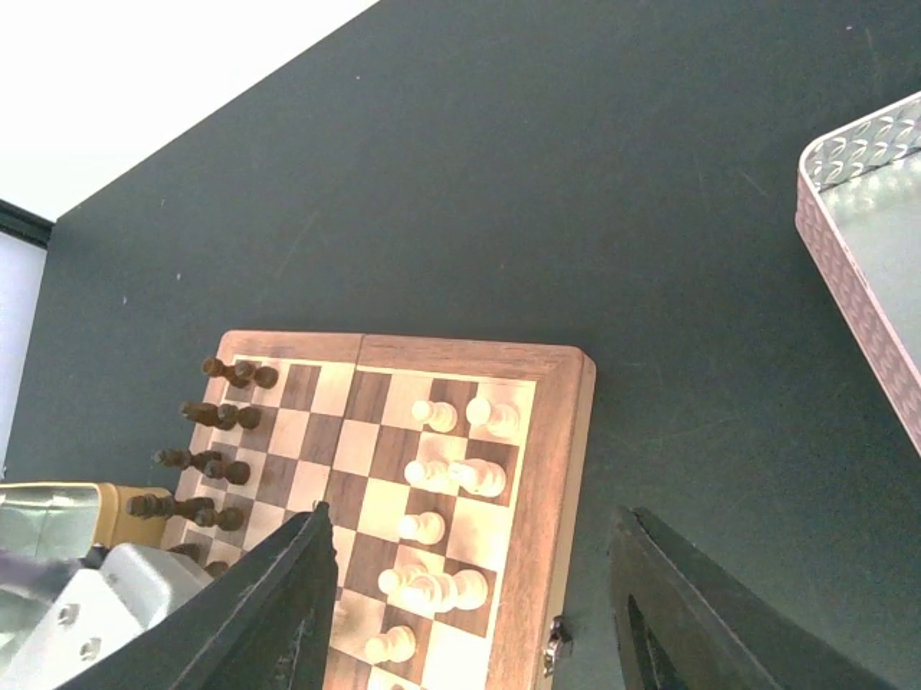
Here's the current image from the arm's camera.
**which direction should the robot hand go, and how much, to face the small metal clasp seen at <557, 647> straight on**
right 42mm, down 162mm

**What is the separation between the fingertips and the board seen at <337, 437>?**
approx. 259mm

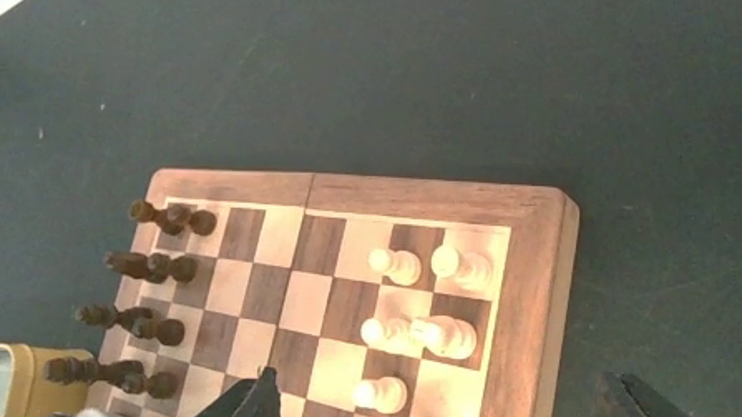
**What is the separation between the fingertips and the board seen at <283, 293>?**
approx. 262mm

